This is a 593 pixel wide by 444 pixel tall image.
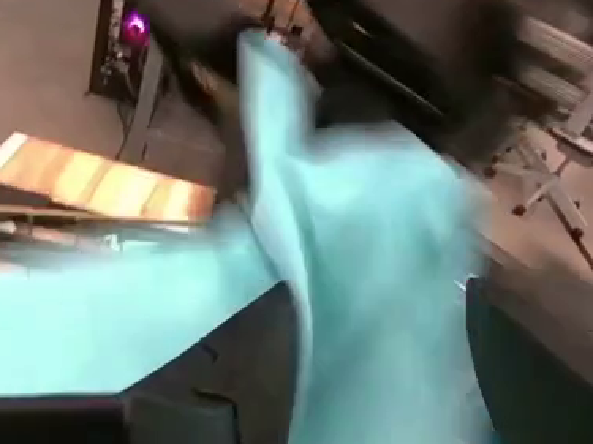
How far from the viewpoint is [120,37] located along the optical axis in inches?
80.95

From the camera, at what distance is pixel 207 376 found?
6.7 centimetres

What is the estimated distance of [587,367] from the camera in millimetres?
64

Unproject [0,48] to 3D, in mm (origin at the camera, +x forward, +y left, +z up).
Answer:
(2291, 1260, 747)

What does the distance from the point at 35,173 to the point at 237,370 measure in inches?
21.51

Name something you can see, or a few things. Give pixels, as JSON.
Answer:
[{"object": "turquoise cloth", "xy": [364, 289]}]

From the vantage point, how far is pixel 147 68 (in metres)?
1.67

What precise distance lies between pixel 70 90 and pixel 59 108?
0.526 ft

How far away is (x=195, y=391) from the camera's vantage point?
0.206ft

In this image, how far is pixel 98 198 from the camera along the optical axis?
542 mm

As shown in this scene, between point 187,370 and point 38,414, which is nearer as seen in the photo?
point 38,414

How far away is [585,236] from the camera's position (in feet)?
9.56

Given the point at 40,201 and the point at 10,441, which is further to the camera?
the point at 40,201

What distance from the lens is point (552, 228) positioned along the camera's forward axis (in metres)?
2.88

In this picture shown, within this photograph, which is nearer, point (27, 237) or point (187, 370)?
point (187, 370)

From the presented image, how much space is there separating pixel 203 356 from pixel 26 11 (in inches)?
120.16

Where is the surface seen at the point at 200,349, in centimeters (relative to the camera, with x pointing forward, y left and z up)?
(7.4, 1.3, -1.8)

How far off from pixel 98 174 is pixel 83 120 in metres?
1.66
